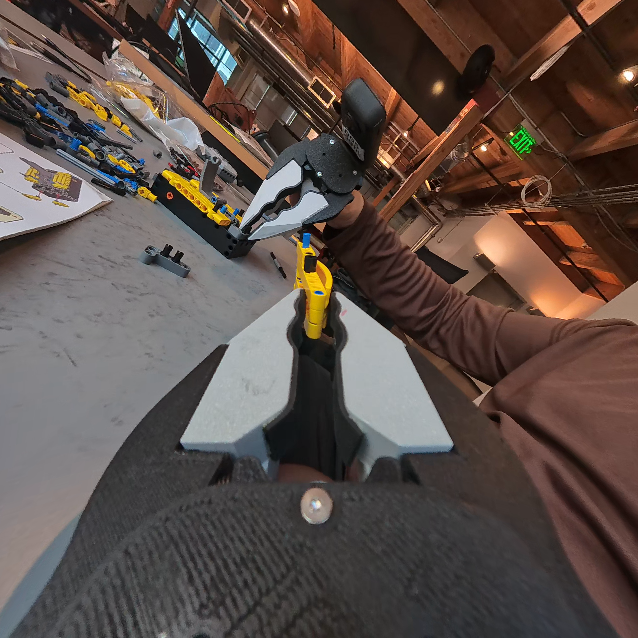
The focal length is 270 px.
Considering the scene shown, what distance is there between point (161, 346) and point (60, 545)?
0.085m

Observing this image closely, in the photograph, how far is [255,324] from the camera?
0.105m

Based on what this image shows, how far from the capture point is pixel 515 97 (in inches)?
128.89

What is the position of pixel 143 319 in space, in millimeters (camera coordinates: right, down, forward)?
(-96, 0, 147)

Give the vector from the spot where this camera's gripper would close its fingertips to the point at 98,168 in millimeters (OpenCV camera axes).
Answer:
(-196, -119, 86)

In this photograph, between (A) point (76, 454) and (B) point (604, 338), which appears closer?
(A) point (76, 454)

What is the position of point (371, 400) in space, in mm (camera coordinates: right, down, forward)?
(15, 23, 75)

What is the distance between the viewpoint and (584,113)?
3088 mm

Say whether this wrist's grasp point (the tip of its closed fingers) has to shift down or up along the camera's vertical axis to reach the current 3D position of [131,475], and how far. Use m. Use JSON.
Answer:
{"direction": "down", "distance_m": 0.049}

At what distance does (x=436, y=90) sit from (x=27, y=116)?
4.475m

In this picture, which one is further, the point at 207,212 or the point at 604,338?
the point at 604,338

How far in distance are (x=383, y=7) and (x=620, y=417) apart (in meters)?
4.759

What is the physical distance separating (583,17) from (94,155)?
3643 mm

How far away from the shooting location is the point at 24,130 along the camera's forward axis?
20.2cm

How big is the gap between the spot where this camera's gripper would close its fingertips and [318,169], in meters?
0.219

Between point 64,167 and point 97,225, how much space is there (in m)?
0.075

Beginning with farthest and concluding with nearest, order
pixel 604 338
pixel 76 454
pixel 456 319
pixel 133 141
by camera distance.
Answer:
pixel 456 319 → pixel 133 141 → pixel 604 338 → pixel 76 454

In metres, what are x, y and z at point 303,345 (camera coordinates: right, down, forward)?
(-0.029, 0.050, 0.505)

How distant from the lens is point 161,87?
726mm

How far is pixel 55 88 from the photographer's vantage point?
31.6 cm

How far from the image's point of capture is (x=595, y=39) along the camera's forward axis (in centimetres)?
213.5

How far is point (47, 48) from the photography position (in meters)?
0.442

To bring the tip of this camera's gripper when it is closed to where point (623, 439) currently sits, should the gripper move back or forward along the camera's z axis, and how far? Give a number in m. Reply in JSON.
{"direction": "forward", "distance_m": 0.054}

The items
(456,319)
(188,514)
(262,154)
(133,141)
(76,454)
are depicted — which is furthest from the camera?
(262,154)

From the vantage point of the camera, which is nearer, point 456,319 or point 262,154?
point 456,319

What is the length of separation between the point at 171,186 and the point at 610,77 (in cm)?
440.9

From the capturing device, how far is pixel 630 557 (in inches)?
6.41
